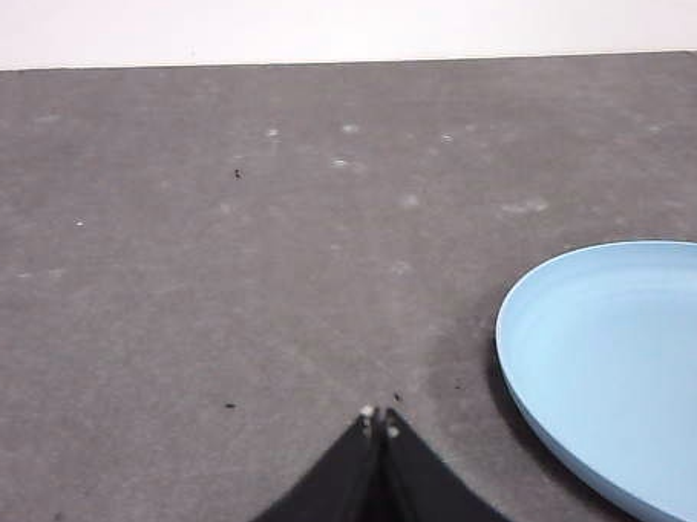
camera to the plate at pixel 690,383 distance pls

0.307 meters

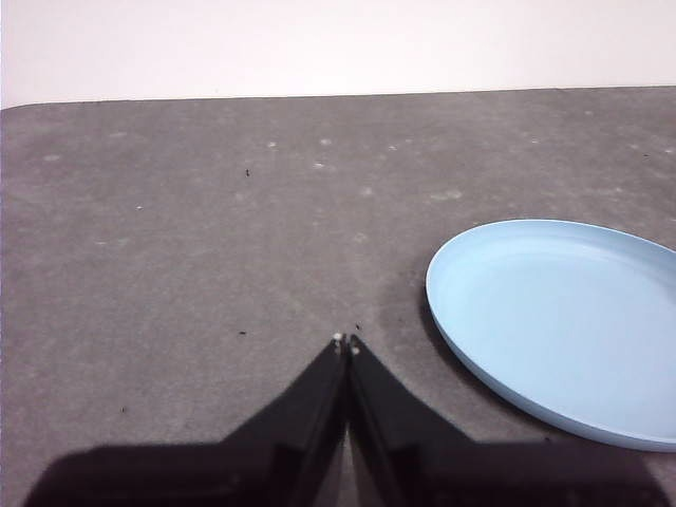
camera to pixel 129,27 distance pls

0.665 meters

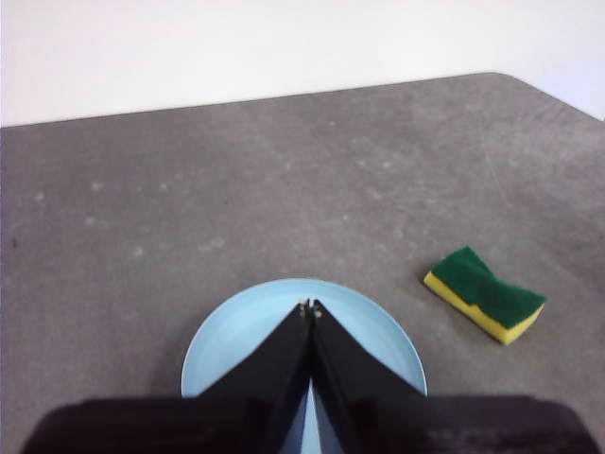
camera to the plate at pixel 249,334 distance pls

0.409 meters

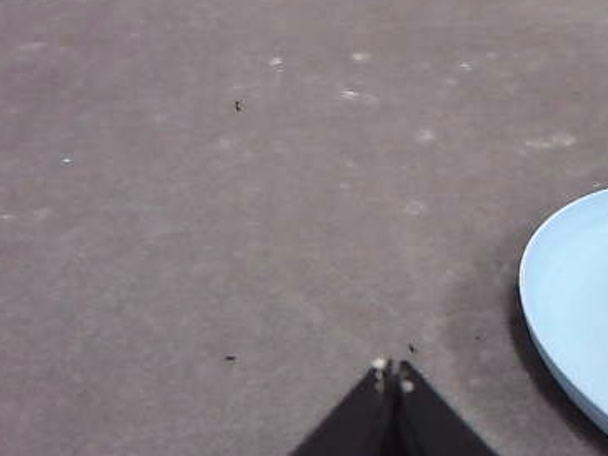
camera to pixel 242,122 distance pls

0.496 meters

